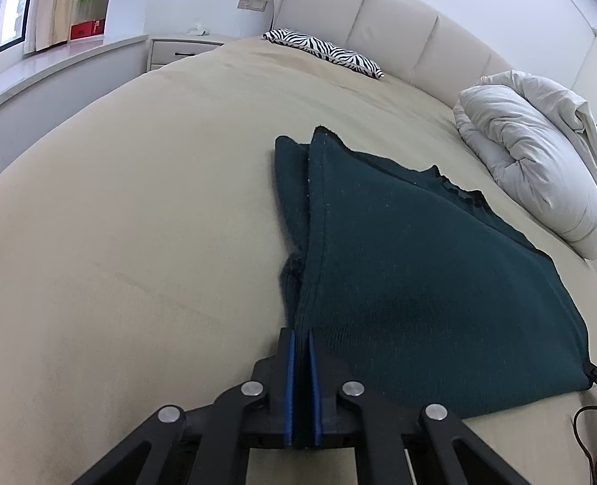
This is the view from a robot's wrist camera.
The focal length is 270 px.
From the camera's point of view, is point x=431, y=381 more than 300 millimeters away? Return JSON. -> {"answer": false}
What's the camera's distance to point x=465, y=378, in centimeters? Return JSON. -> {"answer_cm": 13}
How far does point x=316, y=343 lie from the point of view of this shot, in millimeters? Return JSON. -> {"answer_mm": 106}
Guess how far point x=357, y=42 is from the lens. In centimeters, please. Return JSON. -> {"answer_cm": 125}
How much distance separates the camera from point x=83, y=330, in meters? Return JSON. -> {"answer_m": 0.09}
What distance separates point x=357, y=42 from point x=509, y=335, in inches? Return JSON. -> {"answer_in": 65}
